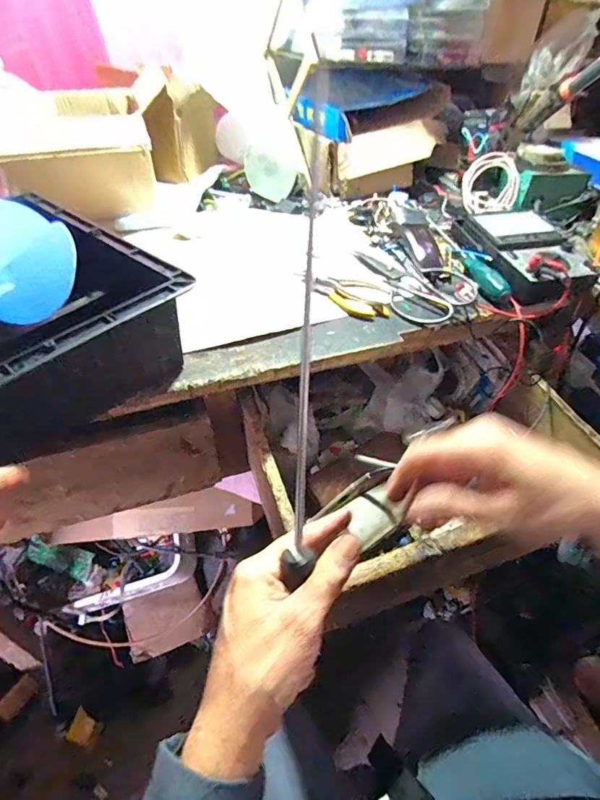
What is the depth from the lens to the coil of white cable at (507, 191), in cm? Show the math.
Edge pixels: (490, 152), (490, 213)
Actual size across the view ≈ 9.8 cm
Size in pixels = 213 − 152 = 61 px
Focal length ≈ 450 px
Depth = focal length × actual size ÷ size in pixels = 450 × 9.8 ÷ 61 = 72.3 cm
